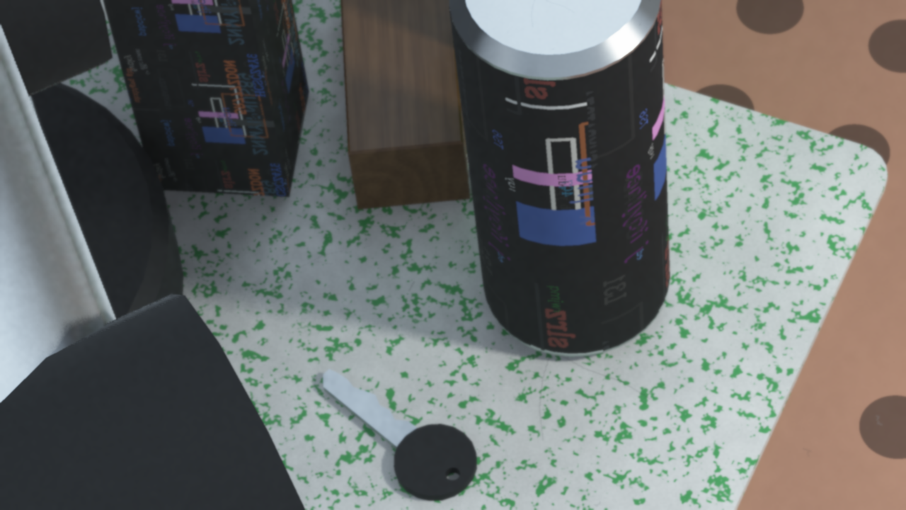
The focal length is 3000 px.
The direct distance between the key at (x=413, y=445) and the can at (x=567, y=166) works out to 4.1 in.
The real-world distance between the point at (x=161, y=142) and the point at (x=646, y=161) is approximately 6.3 in.
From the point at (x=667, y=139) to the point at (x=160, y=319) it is 12.6 in.
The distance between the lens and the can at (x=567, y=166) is 30.0 in.
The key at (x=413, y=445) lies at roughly 32.4 in from the camera.
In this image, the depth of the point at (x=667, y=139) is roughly 34.7 in.
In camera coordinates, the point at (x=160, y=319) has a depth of 23.1 in.
